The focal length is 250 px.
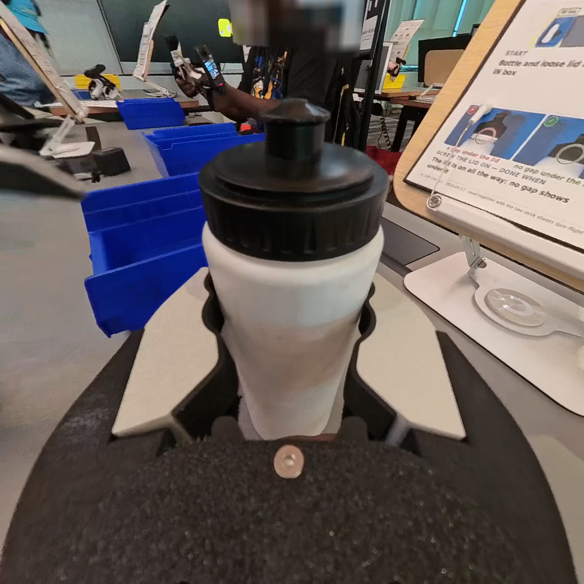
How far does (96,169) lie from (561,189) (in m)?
1.030

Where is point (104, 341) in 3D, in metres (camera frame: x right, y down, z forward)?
(-0.210, 0.056, 0.275)

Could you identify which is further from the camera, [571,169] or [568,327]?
[568,327]

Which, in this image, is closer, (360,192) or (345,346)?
(360,192)

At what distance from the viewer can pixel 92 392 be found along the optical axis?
0.065 m

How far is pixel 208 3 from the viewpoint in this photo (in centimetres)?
265.1

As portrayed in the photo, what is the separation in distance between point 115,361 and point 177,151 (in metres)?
0.659

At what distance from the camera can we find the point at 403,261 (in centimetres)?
39.0

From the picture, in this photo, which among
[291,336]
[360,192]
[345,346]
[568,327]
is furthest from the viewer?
[568,327]

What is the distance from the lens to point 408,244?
0.426 meters

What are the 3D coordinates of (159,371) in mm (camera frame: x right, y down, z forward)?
(-39, 23, 72)

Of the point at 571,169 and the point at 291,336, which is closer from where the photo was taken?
the point at 291,336

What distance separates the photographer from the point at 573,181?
7.13 inches

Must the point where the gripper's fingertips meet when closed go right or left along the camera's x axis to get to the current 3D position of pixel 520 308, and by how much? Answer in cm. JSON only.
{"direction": "right", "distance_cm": 28.0}

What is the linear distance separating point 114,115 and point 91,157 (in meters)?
0.807

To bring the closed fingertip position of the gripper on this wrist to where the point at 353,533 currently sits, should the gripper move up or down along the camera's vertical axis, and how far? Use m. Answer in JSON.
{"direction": "down", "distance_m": 0.050}

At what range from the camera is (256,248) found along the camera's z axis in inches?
2.85

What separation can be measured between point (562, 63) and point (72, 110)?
115.3 cm

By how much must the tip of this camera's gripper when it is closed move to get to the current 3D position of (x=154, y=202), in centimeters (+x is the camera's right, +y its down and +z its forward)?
(-20.8, -12.6, 23.0)

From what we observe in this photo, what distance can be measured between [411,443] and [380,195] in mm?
66

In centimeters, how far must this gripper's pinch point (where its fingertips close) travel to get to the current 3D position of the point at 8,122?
155.7

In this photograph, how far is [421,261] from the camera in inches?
15.36

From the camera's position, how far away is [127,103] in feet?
3.797

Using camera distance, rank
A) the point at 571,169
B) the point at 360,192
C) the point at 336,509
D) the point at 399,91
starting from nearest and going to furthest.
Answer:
the point at 336,509
the point at 360,192
the point at 571,169
the point at 399,91

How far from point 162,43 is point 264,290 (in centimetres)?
413.8

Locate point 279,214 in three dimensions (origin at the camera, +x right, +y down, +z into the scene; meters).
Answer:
(-0.003, -0.020, 0.065)

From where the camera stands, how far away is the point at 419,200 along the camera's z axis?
26.2 centimetres
